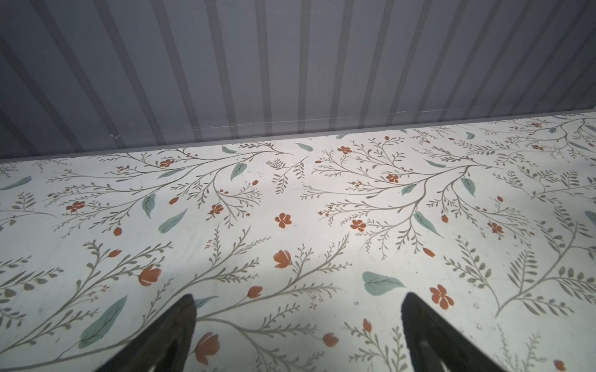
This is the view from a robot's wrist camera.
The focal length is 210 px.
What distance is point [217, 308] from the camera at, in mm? Roughly 151 mm from the viewpoint.
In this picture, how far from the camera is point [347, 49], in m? Around 0.302 m.
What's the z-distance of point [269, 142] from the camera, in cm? Estimated at 30.9 cm.
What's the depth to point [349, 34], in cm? About 29.1 cm.
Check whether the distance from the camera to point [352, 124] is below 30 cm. No.
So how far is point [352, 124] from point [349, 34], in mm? ~132 mm
